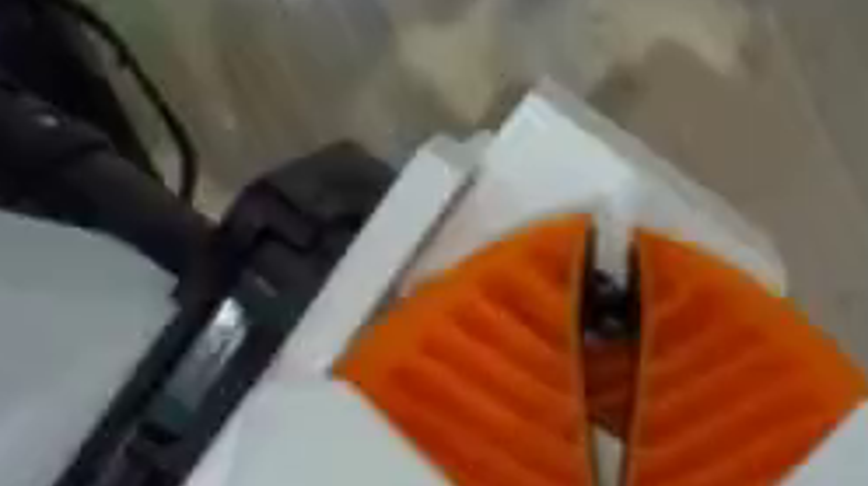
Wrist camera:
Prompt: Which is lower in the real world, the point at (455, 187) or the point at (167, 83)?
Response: point at (167, 83)

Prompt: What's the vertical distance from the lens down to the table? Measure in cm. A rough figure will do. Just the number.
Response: 37

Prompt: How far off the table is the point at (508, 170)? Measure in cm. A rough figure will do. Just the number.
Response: 18

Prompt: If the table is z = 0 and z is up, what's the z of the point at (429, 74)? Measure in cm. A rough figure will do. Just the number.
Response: 0

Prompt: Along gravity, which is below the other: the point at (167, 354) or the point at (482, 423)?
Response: point at (167, 354)

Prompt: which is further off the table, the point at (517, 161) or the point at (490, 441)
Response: point at (490, 441)

